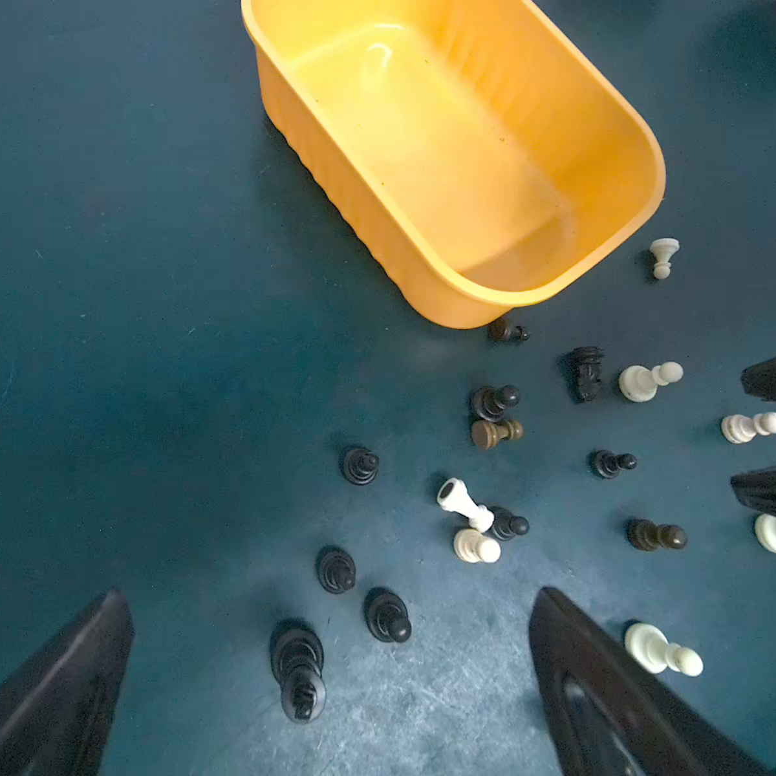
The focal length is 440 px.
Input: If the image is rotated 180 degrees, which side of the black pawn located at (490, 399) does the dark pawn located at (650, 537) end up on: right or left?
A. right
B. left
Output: B
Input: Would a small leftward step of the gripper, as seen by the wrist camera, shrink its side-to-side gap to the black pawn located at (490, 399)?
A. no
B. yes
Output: A
